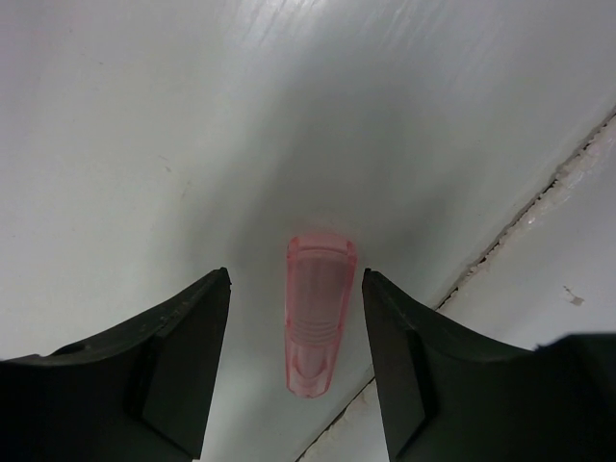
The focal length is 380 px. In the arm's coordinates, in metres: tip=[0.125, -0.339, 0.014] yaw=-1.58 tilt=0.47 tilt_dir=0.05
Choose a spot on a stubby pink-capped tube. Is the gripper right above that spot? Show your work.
Stubby pink-capped tube: pixel (321, 260)
Where the gripper would land: (294, 277)
Error right in the picture ≈ 0.011 m
Error up in the picture ≈ 0.009 m
Picture right, in the arm's axes = (cos(yaw), sin(yaw)) = (cos(-1.58), sin(-1.58)) = (-0.009, -1.000)
Picture up, in the arm's axes = (-sin(yaw), cos(yaw)) = (1.000, -0.009)
Move = error right * picture right + error up * picture up = 0.011 * (-0.009, -1.000) + 0.009 * (1.000, -0.009) = (0.009, -0.011) m
Target = tip + move = (0.125, -0.339) + (0.009, -0.011) = (0.134, -0.350) m
Distance to move = sqrt(0.009^2 + (-0.011)^2) = 0.014 m
Lined up (within 0.02 m)? 0.014 < 0.02, so yes
